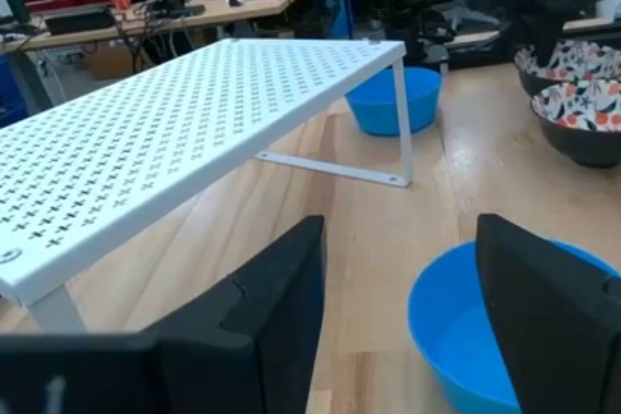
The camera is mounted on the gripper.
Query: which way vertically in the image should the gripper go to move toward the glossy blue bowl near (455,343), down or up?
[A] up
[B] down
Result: B
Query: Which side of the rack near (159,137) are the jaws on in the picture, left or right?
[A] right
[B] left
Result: A
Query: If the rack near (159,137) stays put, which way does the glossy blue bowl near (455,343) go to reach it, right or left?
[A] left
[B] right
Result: A
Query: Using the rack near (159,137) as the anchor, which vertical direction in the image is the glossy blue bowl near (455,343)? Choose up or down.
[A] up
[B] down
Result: B
